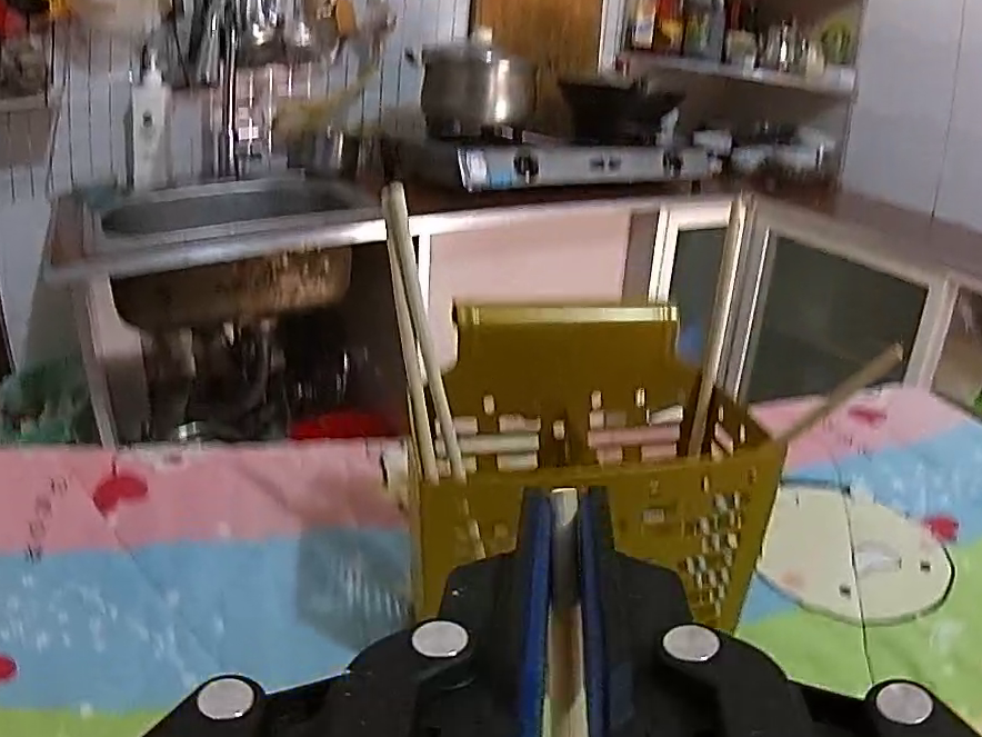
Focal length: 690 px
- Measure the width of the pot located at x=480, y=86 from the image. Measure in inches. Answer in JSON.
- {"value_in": 9.4}
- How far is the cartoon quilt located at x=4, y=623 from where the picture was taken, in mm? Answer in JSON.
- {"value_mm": 246}
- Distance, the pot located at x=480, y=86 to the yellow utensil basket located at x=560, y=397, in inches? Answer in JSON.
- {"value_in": 43.6}
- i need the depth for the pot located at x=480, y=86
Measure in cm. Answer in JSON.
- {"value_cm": 128.0}
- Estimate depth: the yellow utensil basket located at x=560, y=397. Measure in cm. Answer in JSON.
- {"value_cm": 31.7}
